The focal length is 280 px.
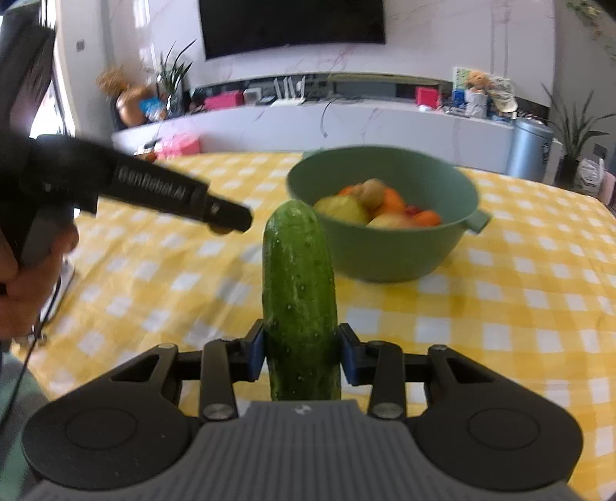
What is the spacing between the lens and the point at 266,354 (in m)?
0.118

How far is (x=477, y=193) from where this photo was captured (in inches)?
9.38

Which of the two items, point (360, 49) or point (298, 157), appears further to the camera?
point (360, 49)

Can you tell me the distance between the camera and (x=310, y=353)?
11.0 cm

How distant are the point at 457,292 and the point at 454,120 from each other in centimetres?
153.3

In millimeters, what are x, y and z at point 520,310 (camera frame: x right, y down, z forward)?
(214, 50, 222)

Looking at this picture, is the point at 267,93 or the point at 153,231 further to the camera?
the point at 267,93

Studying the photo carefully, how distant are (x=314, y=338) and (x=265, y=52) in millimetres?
2037

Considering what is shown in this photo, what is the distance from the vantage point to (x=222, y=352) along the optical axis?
86 millimetres

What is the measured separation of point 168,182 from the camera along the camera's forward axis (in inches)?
4.13

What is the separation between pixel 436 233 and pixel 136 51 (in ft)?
8.888

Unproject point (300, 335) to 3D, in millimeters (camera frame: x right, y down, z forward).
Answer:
(-1, 30, 111)

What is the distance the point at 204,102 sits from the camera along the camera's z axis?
1.915m

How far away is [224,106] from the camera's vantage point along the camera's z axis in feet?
5.867

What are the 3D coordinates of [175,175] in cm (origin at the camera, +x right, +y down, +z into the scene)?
(-5.2, -3.4, 10.6)

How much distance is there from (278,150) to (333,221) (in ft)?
5.557

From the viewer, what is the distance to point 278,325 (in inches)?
4.47

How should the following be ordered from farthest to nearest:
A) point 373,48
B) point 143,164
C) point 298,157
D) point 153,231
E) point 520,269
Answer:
point 373,48, point 298,157, point 153,231, point 520,269, point 143,164

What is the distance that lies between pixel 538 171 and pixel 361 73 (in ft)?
4.017

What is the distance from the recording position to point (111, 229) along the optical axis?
1.322 ft

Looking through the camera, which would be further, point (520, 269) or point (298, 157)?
point (298, 157)

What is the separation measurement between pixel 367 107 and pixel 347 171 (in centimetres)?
136.9

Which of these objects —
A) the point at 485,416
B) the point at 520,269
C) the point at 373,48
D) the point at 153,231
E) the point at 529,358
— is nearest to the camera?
the point at 485,416
